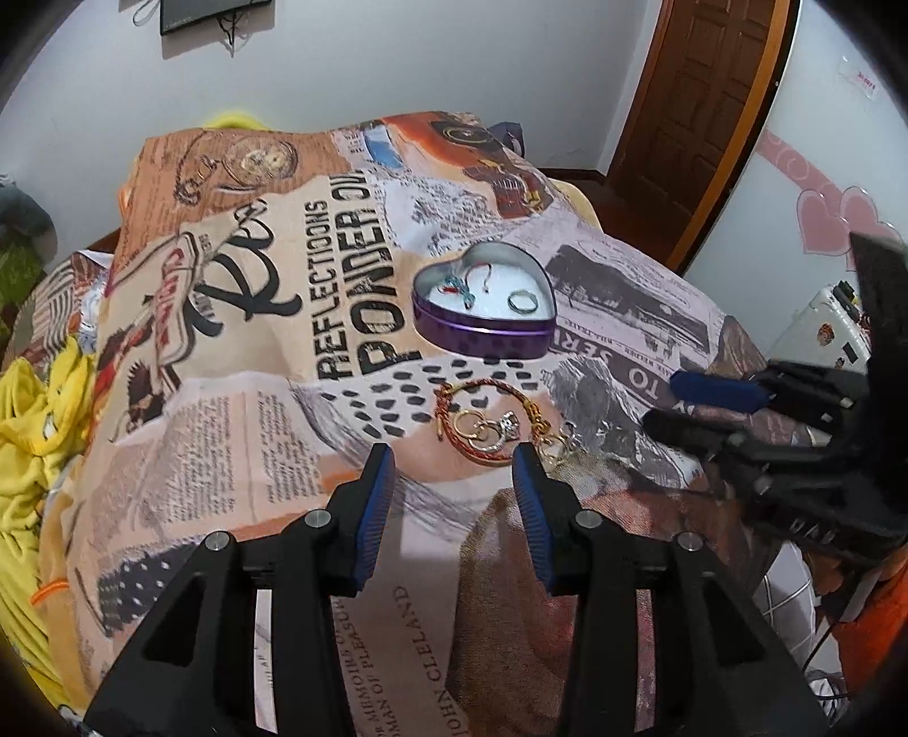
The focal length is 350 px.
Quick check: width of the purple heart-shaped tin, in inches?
Just about 3.8 inches.
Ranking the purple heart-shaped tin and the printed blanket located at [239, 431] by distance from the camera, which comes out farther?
The purple heart-shaped tin, I'd say.
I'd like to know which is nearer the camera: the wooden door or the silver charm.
That's the silver charm.
